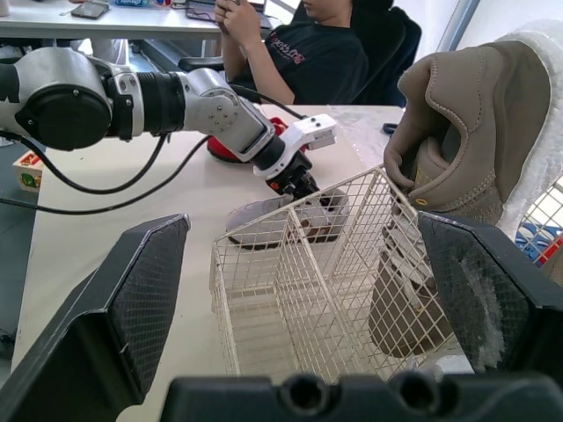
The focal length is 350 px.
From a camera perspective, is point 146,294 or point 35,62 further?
point 35,62

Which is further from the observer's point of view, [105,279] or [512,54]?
[512,54]

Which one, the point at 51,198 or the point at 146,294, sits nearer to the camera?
the point at 146,294

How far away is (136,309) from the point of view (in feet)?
0.222

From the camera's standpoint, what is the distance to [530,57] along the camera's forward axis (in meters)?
0.189

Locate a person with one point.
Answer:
(308, 53)

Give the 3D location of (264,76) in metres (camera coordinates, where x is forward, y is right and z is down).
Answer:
(0.905, -0.047, -0.354)

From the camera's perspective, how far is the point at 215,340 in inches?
13.50

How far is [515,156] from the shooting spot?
0.203 meters

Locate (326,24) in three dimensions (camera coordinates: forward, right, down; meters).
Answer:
(1.001, 0.131, -0.546)

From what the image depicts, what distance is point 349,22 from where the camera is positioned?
1021 millimetres

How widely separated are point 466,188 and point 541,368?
166 mm

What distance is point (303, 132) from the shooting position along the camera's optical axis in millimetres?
415

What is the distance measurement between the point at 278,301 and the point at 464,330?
1.076 feet

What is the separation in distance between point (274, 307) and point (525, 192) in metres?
0.266

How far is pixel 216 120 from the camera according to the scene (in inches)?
14.33

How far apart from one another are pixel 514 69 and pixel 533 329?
18.4 centimetres

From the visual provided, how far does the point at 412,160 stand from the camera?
0.259m
